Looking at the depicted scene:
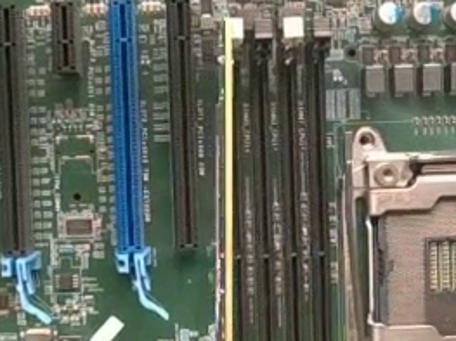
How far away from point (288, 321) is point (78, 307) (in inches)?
3.03

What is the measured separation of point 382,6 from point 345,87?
0.031 m

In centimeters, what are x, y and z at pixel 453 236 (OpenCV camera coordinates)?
(8.2, 2.4, 25.6)

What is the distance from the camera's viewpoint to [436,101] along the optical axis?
10.09 inches

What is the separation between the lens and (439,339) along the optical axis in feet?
0.836

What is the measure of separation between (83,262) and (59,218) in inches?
0.72

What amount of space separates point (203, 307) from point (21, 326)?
0.067m

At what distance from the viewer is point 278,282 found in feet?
0.823

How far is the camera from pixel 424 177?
0.829ft

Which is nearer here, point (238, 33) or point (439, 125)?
point (238, 33)

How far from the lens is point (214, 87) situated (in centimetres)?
25.0

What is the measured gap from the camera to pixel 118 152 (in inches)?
9.37

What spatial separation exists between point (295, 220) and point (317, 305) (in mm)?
32

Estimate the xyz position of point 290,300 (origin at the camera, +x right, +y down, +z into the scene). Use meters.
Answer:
(0.022, 0.047, 0.251)

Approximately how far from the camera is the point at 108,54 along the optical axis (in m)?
0.246

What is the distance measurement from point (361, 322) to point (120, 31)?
13.5 cm

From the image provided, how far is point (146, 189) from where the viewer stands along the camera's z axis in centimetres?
24.9

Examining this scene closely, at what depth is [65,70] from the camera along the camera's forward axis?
235 millimetres

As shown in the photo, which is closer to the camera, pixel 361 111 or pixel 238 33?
pixel 238 33

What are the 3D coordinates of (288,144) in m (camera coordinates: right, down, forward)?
(0.022, -0.009, 0.250)
